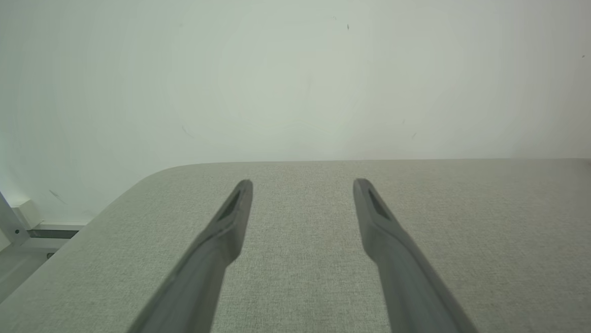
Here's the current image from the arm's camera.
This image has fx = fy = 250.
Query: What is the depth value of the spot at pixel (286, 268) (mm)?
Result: 247 millimetres
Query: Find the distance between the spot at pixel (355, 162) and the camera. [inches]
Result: 18.8 inches
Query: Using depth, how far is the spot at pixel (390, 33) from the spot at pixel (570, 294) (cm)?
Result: 54.3 centimetres
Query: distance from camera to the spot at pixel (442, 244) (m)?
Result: 0.261 metres
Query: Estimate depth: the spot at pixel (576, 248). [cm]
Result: 24.7 centimetres
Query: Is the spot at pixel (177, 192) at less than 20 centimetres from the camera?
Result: No
